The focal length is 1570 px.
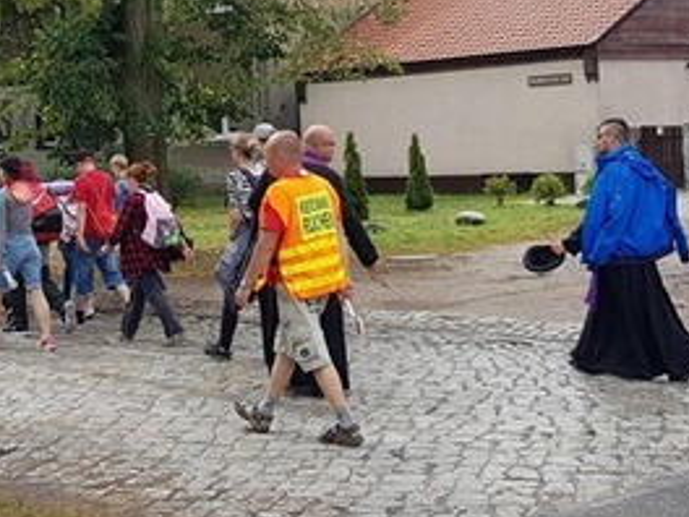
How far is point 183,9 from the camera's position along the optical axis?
64.7 feet

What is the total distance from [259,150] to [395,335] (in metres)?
2.40

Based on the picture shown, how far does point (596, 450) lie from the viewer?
866cm

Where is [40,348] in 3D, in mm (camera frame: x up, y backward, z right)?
(-774, -13326, -2606)

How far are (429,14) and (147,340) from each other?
939 inches

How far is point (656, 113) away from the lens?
3375 cm

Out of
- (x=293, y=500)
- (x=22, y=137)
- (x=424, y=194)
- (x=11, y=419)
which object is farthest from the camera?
(x=424, y=194)

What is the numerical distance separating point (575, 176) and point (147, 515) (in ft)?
84.0

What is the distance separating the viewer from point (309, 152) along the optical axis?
34.7 ft

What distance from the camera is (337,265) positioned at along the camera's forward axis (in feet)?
29.2

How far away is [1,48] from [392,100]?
14.7 m

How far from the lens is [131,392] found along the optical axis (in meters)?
10.8

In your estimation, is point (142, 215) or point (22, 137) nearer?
point (142, 215)

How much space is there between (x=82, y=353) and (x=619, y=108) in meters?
21.8

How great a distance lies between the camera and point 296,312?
28.5 feet

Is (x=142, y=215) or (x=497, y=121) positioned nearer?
(x=142, y=215)

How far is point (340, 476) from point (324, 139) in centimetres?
323

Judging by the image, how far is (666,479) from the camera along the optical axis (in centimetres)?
796

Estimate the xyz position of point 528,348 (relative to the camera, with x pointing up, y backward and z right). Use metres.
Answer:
(-0.73, -12.94, 1.49)

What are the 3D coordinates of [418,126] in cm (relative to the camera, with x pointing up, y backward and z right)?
(293, -3499, 164)

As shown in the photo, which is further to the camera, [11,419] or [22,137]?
[22,137]

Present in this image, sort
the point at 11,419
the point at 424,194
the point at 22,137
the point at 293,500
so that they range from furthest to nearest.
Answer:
1. the point at 424,194
2. the point at 22,137
3. the point at 11,419
4. the point at 293,500

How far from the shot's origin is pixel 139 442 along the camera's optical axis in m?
9.05
